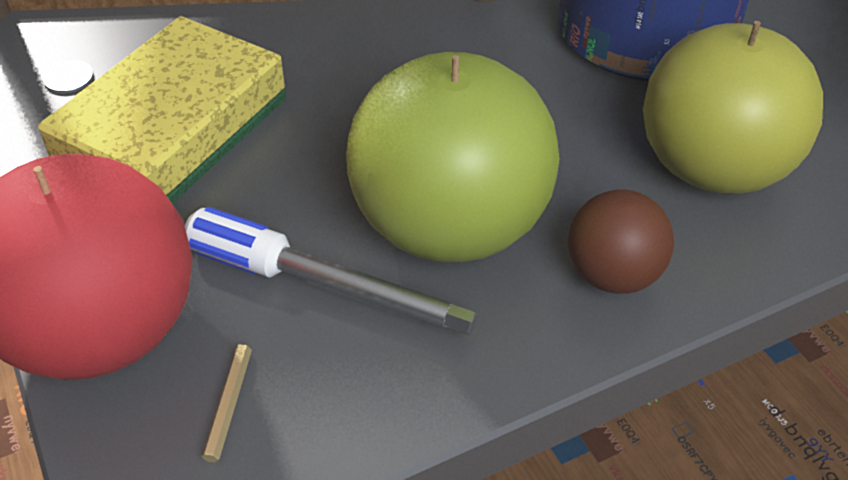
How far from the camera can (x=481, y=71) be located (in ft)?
1.18

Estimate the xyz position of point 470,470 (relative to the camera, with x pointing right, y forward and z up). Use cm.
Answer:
(1.7, 35.1, -8.2)

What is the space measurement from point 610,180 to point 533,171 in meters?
0.09

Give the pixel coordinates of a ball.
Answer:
(621, 241)

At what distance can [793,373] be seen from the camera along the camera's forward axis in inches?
47.28

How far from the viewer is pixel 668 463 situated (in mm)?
1118

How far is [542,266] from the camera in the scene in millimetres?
394

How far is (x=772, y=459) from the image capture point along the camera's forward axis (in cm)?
112.1

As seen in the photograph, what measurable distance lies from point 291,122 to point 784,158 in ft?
0.70

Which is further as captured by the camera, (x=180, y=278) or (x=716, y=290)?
(x=716, y=290)

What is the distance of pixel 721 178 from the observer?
15.45 inches

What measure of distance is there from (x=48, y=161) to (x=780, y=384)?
1043 millimetres

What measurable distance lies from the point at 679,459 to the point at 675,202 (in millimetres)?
774

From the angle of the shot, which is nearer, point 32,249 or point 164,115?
point 32,249

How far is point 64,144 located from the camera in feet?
1.34

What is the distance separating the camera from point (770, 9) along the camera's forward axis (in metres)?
0.51

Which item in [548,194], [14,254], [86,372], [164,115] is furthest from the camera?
[164,115]

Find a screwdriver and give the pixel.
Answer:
(277, 257)

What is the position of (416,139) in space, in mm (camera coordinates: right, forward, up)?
(-3, 344, 35)
